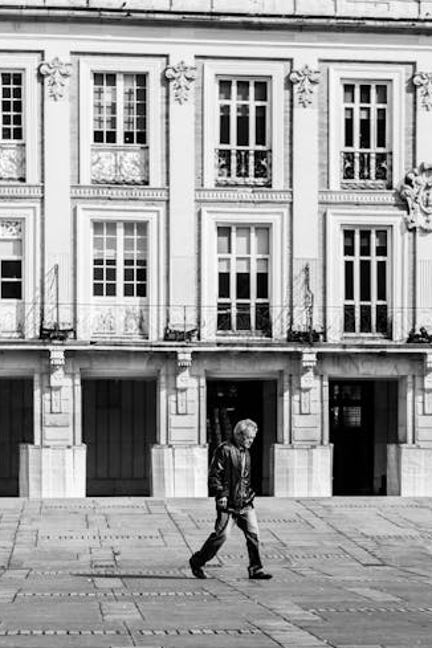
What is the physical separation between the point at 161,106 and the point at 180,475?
329 inches

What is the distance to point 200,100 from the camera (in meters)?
40.3

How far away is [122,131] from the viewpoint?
4011cm

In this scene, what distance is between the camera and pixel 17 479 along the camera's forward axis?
4279 centimetres

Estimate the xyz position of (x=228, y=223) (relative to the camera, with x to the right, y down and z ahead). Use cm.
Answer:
(29, -231, 4045)

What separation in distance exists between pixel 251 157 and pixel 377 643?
2578 cm

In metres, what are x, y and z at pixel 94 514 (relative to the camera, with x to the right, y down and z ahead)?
(-2.45, 3.86, 35.91)

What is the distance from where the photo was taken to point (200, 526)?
112 ft

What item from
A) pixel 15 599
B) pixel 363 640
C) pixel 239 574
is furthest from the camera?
pixel 239 574

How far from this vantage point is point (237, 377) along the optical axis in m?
40.5

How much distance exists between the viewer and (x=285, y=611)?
745 inches

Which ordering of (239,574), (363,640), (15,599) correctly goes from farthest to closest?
(239,574), (15,599), (363,640)

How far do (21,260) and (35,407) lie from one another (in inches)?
131

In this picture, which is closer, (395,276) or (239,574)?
(239,574)

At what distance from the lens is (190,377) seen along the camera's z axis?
39.8 m

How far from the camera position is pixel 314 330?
4021 cm

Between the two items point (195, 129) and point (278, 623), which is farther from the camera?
point (195, 129)

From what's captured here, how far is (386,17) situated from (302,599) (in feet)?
74.0

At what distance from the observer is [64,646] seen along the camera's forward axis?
15417mm

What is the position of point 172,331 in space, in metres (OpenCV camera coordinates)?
(-0.97, 0.18, 39.82)

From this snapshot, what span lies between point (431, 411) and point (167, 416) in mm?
6077

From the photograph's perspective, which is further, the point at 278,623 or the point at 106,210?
the point at 106,210

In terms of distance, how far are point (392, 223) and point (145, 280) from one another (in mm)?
5893
